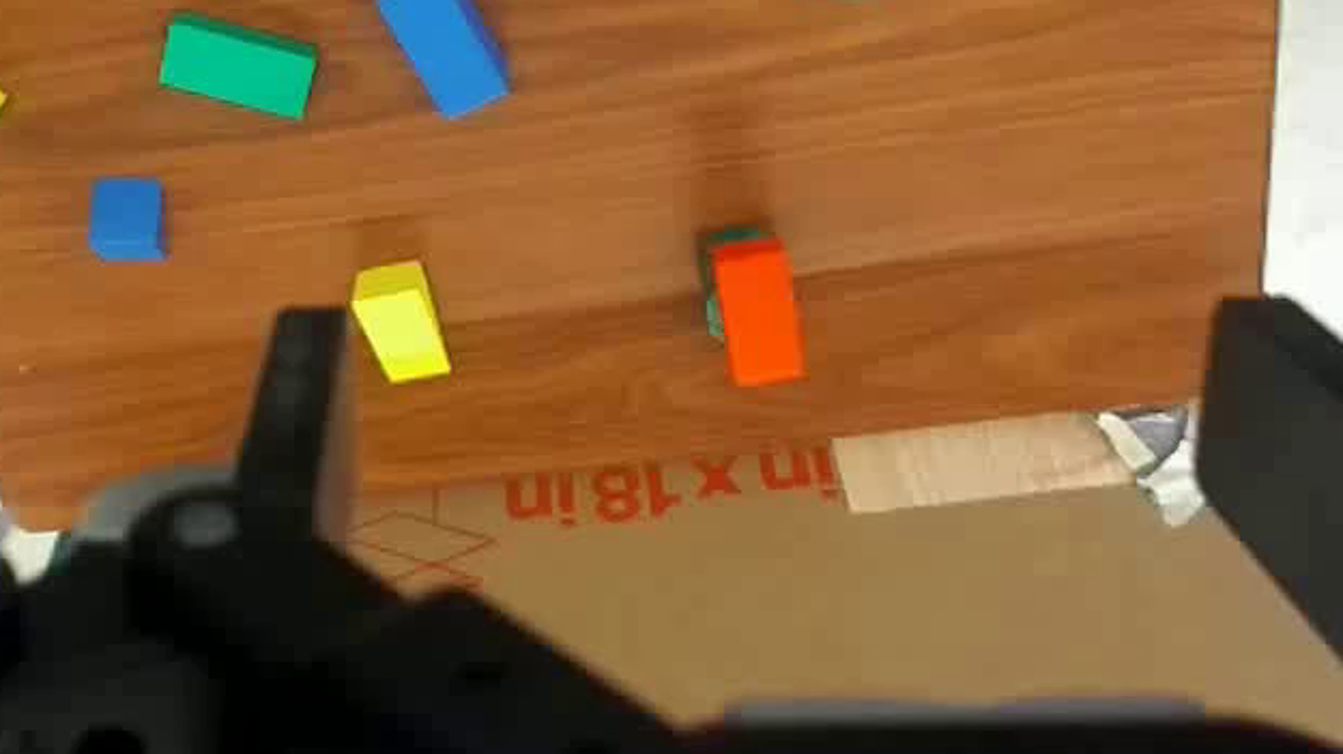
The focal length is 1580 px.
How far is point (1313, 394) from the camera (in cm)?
14.0
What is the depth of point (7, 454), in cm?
76.4
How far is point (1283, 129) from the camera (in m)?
1.456
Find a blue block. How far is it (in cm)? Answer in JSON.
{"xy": [426, 5], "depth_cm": 61.1}
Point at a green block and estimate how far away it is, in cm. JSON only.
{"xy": [235, 65], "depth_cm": 64.6}
